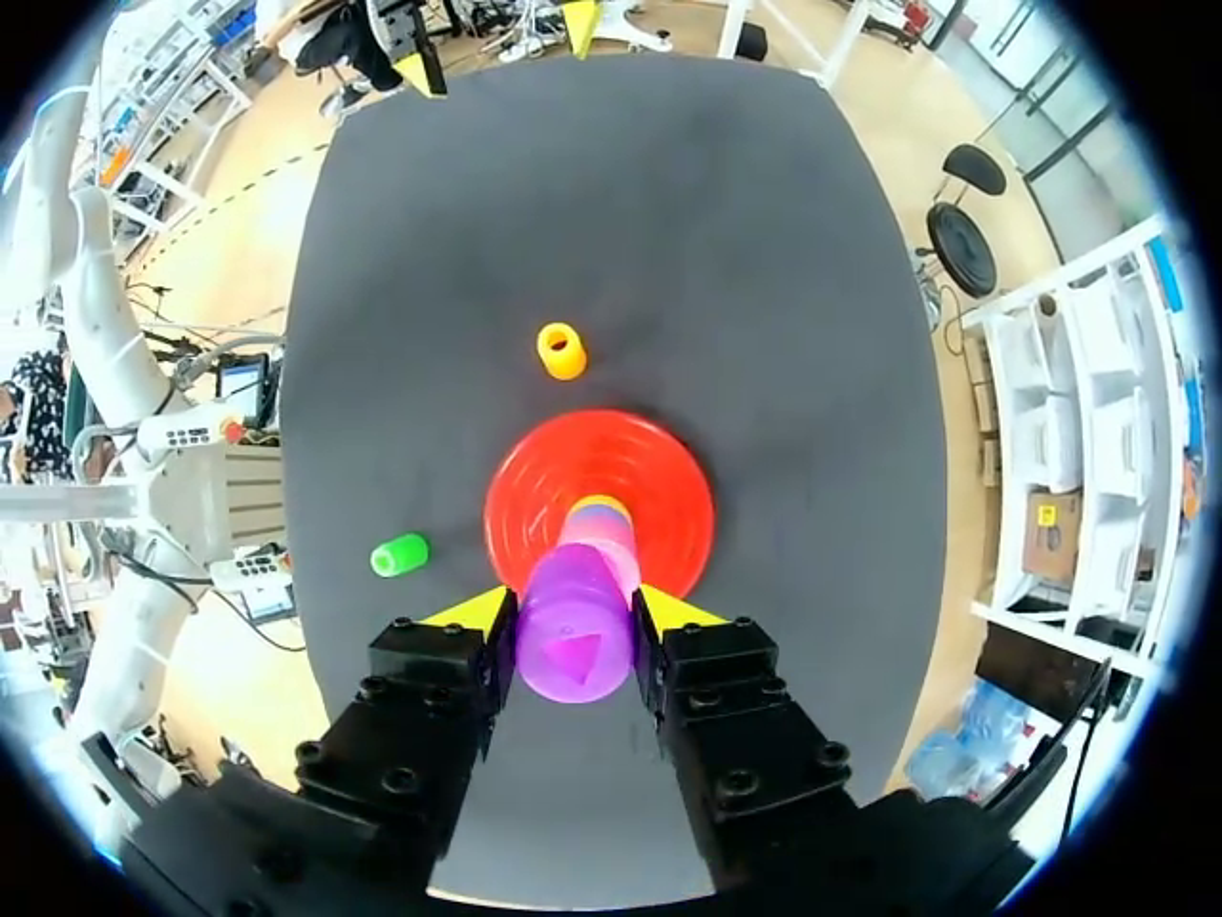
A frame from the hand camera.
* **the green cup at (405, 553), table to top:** 54 mm
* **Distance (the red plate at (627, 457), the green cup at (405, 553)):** 181 mm
